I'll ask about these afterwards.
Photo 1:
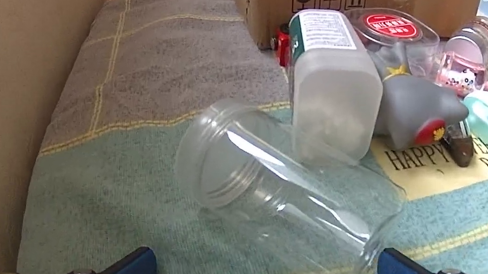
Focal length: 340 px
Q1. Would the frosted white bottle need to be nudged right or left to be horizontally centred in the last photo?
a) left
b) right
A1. a

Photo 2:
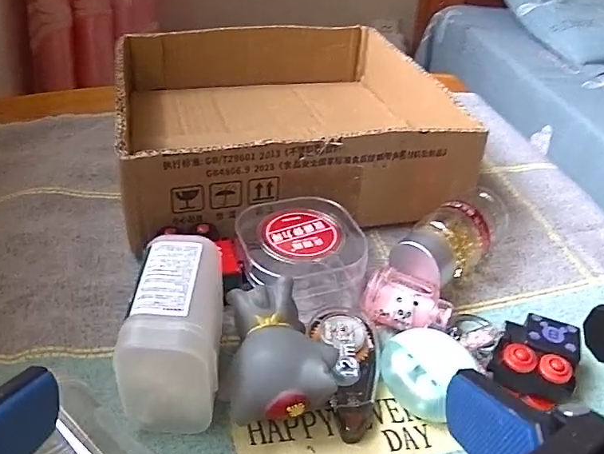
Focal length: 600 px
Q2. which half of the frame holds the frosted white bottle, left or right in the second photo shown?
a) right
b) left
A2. b

